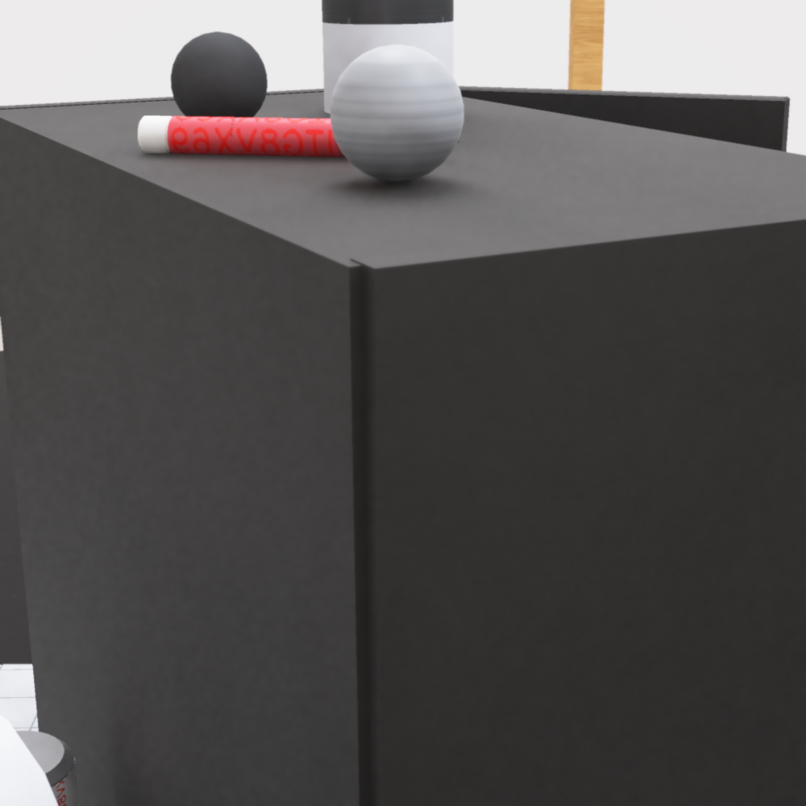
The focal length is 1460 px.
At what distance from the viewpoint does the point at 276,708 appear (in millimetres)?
439

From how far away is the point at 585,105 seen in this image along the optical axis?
757mm

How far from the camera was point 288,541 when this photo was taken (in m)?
0.409

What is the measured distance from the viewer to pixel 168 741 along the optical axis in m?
0.555

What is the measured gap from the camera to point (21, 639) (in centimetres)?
304.0

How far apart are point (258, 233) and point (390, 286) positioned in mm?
65

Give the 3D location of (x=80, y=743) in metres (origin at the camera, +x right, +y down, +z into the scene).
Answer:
(-0.155, 0.164, 0.702)

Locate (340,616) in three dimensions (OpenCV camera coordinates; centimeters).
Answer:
(-1.6, 5.6, 38.3)

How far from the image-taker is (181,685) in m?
0.528

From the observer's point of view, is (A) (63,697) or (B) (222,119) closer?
(B) (222,119)

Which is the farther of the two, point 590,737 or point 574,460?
point 590,737

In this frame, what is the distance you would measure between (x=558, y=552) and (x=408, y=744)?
6.4 centimetres

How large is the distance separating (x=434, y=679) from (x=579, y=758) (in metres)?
0.059

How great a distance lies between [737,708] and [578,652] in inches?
2.62

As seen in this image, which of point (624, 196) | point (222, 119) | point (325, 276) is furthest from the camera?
point (222, 119)

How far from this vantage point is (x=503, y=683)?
0.393 m

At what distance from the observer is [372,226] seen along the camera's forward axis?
39.7 cm
